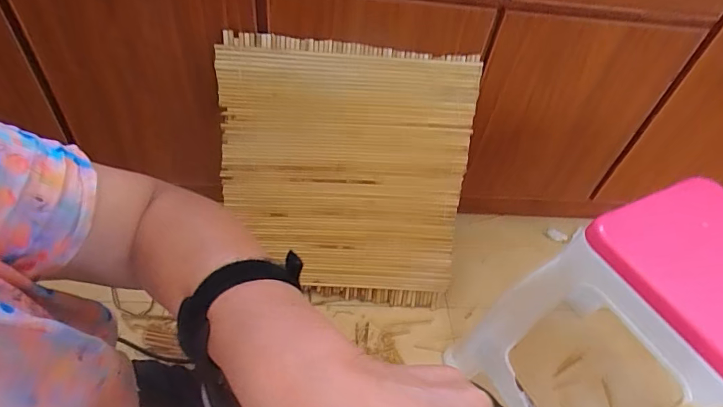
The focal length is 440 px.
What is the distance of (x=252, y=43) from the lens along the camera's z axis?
71.3 cm

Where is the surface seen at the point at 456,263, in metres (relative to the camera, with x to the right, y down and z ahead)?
(0.240, 0.152, 1.121)

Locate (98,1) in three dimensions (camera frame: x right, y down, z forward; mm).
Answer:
(-409, -312, 690)

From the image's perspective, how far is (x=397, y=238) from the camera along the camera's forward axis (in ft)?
2.892

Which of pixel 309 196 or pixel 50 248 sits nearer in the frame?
pixel 50 248

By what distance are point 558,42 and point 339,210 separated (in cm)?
49.1

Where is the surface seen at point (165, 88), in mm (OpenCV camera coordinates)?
(-359, -210, 816)

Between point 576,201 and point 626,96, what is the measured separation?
12.05 inches

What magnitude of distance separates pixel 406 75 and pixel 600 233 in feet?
1.294

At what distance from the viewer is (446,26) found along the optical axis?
2.395ft

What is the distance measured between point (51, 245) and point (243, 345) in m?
0.137

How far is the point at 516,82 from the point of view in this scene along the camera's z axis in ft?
2.739

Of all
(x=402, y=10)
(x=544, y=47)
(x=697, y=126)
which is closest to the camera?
(x=402, y=10)

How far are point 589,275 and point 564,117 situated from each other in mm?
428

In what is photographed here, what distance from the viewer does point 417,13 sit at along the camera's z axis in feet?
2.325

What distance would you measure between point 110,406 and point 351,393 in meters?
0.213

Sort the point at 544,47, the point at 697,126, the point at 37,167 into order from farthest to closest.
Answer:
the point at 697,126 → the point at 544,47 → the point at 37,167

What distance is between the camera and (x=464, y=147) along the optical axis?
0.821 m

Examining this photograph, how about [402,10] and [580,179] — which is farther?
[580,179]

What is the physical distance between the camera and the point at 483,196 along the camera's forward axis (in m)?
1.040

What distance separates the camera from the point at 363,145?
804 millimetres

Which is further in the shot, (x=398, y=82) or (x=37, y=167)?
(x=398, y=82)

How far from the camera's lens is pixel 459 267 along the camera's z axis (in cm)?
112.5
